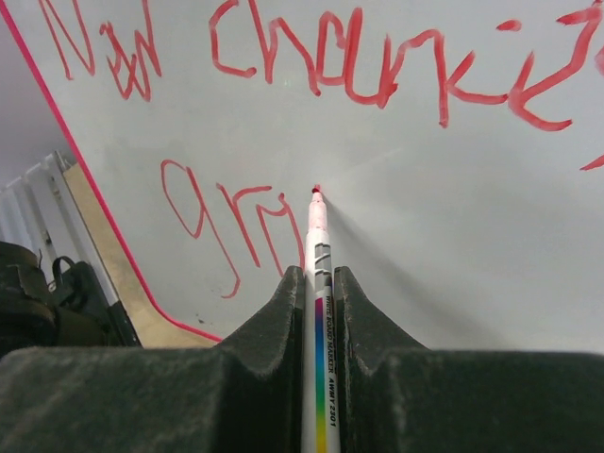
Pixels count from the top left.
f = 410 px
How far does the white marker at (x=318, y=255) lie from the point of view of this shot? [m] 0.145 m.
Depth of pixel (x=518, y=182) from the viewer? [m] 0.141 m.
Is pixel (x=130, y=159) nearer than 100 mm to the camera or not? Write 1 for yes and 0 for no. 0
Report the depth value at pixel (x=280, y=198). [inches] 7.9 in.
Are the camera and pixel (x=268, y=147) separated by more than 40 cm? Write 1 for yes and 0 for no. 0
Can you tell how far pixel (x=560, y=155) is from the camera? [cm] 12.9 cm.
